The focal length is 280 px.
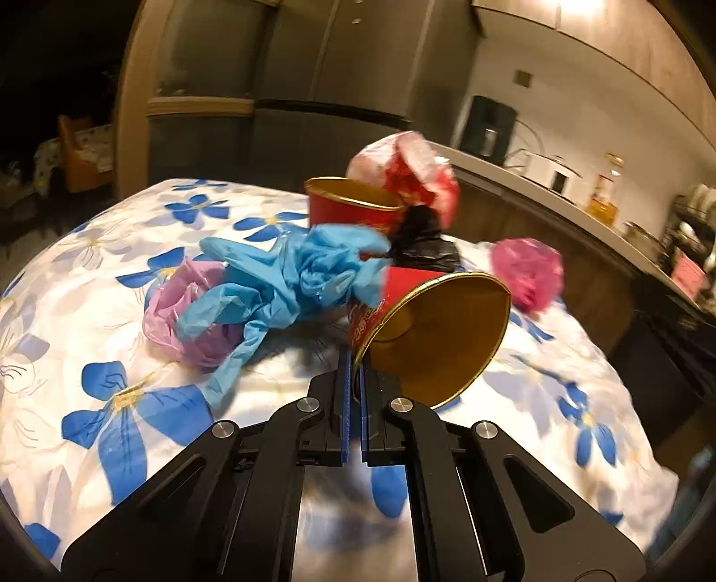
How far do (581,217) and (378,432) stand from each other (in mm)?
900

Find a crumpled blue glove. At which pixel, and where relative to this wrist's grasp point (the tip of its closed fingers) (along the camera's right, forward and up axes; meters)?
(291, 278), offset (-0.032, 0.007, 0.038)

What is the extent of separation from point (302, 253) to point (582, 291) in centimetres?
95.3

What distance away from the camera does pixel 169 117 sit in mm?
711

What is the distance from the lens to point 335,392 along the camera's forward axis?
0.287 feet

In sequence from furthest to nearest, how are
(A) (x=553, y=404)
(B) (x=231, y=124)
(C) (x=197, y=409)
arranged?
(B) (x=231, y=124)
(A) (x=553, y=404)
(C) (x=197, y=409)

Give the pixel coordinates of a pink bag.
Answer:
[528,273]

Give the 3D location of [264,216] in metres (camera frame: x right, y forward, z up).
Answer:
(-0.115, 0.326, 0.087)

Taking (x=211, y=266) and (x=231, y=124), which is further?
(x=231, y=124)

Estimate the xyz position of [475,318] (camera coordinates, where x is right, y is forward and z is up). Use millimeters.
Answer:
(63, 133, -18)

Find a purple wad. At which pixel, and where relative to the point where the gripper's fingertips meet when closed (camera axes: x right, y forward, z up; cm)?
[166, 317], offset (-10.4, -0.7, 1.7)

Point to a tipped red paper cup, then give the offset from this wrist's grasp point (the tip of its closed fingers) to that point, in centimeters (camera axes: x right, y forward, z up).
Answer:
(430, 327), offset (4.5, 2.9, 0.9)

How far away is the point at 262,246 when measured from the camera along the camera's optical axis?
10.30 inches

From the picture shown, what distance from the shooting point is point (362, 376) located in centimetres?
9.8

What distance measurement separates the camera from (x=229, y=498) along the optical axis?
0.158 ft

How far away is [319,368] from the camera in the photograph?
6.22 inches

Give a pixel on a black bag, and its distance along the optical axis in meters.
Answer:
(425, 242), 0.214 meters

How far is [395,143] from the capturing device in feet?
0.697

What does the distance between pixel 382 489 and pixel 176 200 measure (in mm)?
402

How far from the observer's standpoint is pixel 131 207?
264mm

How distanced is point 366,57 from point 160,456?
38.82 inches

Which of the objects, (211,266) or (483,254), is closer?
(211,266)
